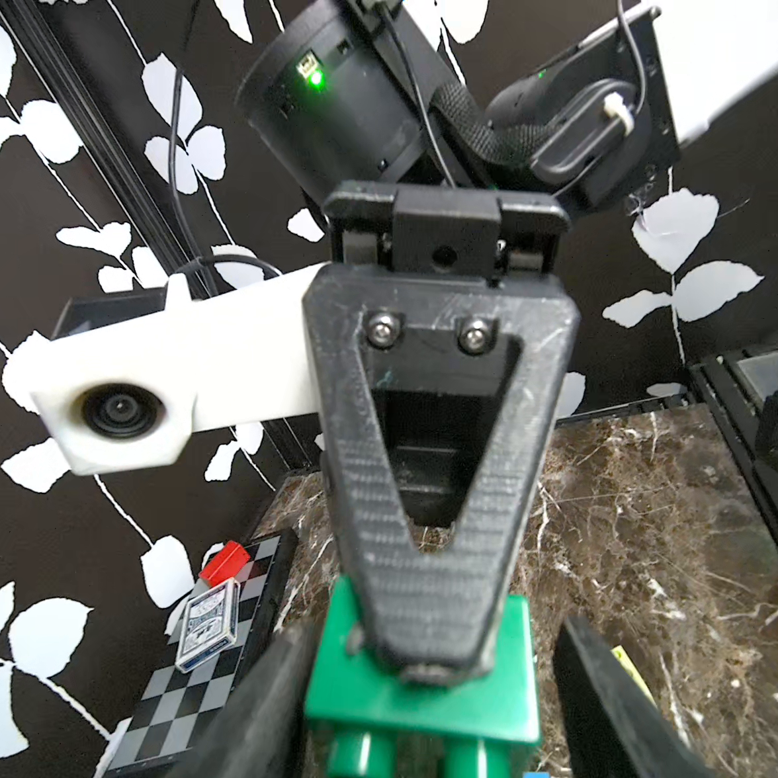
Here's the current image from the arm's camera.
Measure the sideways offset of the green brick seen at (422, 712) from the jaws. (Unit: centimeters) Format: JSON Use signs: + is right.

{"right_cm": -0.1}

